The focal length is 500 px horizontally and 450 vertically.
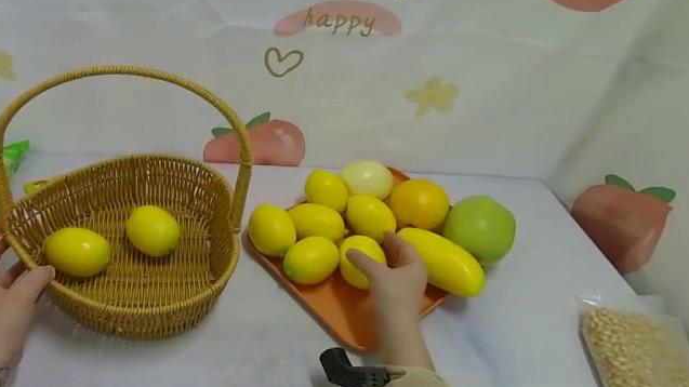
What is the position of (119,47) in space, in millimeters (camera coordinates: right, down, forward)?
(-268, -194, 555)

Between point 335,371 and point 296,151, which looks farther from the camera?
point 296,151

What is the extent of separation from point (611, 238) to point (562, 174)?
11.6 centimetres

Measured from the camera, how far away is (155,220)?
1.858ft

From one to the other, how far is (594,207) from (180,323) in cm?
64.4

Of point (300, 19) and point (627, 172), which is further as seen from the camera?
point (627, 172)

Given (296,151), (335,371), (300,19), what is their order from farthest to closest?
(296,151) > (300,19) > (335,371)

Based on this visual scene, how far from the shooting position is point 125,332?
1.661 feet

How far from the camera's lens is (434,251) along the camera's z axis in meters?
0.656

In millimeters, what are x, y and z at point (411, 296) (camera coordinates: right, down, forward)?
(64, 113, 558)

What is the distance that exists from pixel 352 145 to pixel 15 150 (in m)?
0.502

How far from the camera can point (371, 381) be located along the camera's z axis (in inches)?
20.07

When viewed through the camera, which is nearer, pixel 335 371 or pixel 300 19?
pixel 335 371

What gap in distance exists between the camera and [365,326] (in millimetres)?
620

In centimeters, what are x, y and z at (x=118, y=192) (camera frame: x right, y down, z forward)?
(-29.3, 0.3, 62.4)

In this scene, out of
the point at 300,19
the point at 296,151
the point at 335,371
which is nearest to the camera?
the point at 335,371

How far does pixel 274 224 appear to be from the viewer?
63.0cm

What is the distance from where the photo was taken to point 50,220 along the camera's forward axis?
0.562 metres

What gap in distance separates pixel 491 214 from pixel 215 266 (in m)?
0.361

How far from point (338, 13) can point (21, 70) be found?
0.407 m

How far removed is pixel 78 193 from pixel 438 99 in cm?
52.0

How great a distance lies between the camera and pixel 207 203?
2.160ft

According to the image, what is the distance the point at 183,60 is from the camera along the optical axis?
580mm
